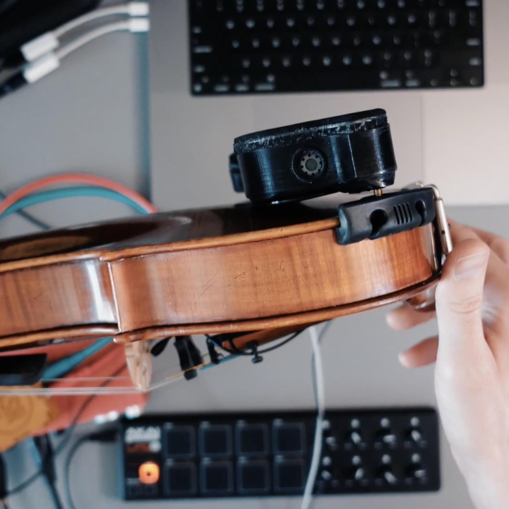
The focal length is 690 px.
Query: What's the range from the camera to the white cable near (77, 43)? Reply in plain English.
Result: The camera sees the white cable near (77, 43) at a depth of 66.9cm.
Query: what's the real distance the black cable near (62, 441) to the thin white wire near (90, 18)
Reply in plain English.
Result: The distance from the black cable near (62, 441) to the thin white wire near (90, 18) is 41.3cm.
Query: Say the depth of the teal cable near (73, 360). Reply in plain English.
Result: The distance from the camera to the teal cable near (73, 360) is 66.8cm.
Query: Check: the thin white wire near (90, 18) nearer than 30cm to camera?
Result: No
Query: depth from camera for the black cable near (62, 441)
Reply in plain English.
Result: In this image, the depth of the black cable near (62, 441) is roughly 68.3cm.
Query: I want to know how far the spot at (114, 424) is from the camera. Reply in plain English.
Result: From the lens, the spot at (114, 424) is about 68.7cm away.
